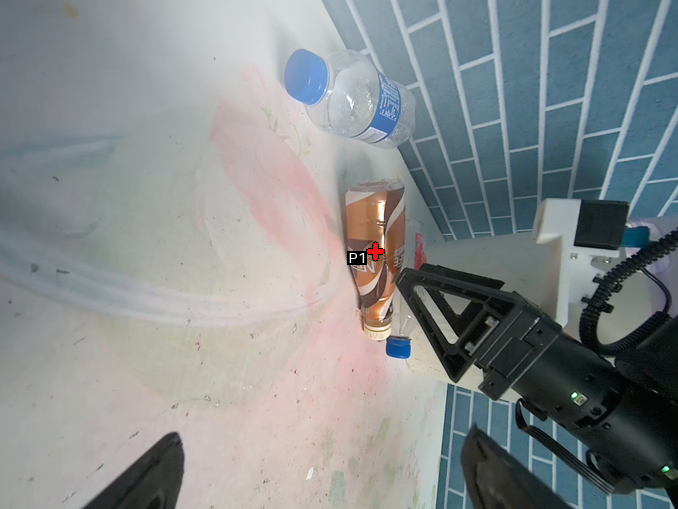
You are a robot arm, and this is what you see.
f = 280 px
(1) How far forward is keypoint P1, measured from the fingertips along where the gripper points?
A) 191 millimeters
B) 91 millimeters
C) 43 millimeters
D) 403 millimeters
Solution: A
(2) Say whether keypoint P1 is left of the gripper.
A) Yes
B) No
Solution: B
